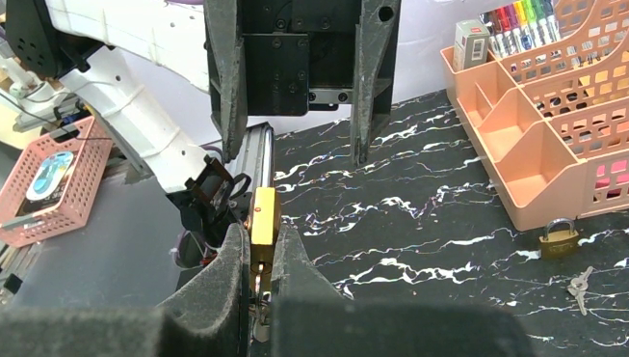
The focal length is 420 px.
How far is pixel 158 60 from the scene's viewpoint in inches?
15.49

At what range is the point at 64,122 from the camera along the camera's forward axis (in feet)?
4.20

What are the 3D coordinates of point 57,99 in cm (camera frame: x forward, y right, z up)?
(128.9, -82.7, 25.2)

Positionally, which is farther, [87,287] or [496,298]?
[87,287]

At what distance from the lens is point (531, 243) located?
49.3cm

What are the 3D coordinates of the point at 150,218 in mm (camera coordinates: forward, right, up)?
(780, -314, -77)

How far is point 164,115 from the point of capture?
1.706 ft

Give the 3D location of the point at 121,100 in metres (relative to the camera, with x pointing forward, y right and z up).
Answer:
(0.480, -0.228, 0.091)

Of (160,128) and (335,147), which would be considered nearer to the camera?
(160,128)

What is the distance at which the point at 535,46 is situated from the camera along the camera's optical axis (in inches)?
25.85

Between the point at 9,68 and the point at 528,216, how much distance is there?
1481 millimetres

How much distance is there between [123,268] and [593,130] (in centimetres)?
72.0

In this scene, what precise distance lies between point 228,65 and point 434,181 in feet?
1.54

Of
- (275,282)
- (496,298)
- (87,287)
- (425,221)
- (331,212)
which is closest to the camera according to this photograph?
(275,282)

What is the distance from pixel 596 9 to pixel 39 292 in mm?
994

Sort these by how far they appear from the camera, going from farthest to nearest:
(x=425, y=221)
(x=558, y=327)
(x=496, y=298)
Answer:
(x=425, y=221) → (x=496, y=298) → (x=558, y=327)

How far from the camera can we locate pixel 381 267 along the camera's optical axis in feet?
1.75

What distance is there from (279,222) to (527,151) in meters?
0.47

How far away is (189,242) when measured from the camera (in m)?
0.68

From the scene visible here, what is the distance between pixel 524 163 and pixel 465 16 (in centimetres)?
32.1

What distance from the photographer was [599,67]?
1.800 ft

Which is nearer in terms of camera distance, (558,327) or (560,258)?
(558,327)

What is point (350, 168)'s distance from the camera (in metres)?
0.70
